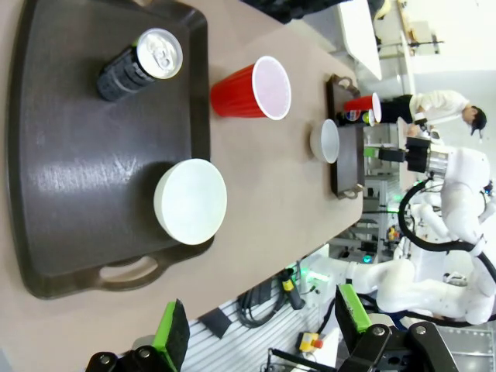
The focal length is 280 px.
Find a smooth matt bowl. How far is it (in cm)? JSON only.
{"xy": [190, 199], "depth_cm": 37.1}
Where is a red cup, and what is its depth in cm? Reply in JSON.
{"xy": [250, 89], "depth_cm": 37.4}
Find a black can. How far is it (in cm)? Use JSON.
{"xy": [152, 60], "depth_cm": 23.6}
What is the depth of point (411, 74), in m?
2.733
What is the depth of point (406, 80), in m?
3.061
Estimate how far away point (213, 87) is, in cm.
44.9
